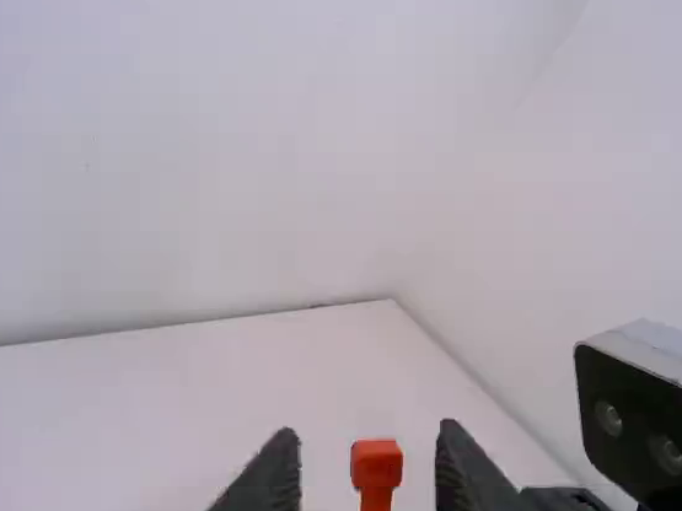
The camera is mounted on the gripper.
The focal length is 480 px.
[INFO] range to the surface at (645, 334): 12 centimeters.
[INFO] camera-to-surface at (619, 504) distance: 76 centimeters.
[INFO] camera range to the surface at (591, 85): 80 centimeters.
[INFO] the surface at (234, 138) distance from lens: 54 centimeters.
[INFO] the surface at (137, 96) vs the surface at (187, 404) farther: The surface at (187, 404).
